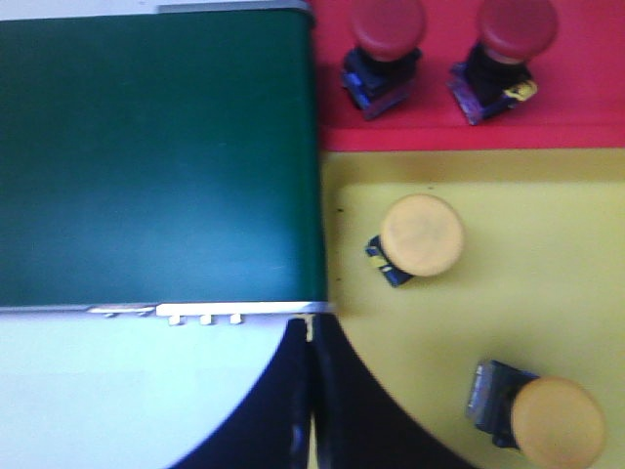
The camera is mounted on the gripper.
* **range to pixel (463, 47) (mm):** 319
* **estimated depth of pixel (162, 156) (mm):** 235
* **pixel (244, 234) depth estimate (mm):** 227
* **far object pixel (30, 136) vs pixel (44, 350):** pixel (44, 350)
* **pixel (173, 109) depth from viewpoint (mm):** 239
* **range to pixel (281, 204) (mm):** 229
